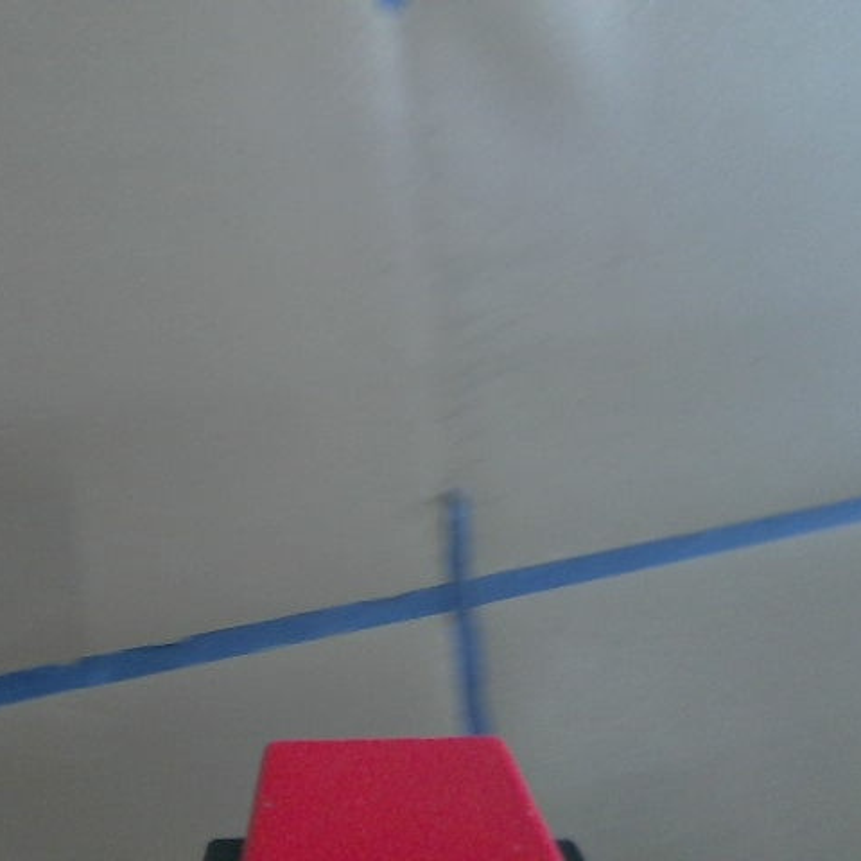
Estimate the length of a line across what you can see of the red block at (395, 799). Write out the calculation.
Physical size ≈ 4.8 cm
Edge pixels: (257, 799), (531, 799)
Apparent size = 531 − 257 = 274 px
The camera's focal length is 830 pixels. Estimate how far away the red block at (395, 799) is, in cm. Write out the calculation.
Distance = focal length × physical size / apparent size = 830 × 4.8 / 274 = 14.5 cm
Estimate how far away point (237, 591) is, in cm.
28.3
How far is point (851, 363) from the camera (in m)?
0.354
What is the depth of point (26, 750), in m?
0.264
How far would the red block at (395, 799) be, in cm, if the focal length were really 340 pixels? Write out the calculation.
Distance = focal length × physical size / apparent size = 340 × 4.8 / 274 = 6.0 cm
